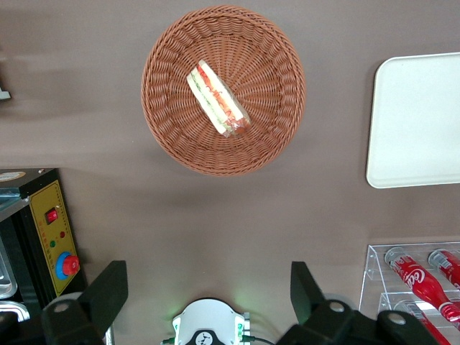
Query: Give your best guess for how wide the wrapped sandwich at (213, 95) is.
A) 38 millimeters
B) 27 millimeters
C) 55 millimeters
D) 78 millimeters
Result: C) 55 millimeters
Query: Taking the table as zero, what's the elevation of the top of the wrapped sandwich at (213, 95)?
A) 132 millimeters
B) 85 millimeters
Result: A) 132 millimeters
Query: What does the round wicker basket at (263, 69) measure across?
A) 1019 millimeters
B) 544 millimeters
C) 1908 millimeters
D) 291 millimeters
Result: D) 291 millimeters
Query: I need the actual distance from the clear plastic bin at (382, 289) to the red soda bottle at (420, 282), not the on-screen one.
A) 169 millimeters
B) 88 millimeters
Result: A) 169 millimeters
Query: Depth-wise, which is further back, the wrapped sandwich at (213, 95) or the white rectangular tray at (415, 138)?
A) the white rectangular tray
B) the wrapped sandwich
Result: A) the white rectangular tray
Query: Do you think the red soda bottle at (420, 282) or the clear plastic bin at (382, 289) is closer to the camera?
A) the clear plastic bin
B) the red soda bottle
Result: B) the red soda bottle
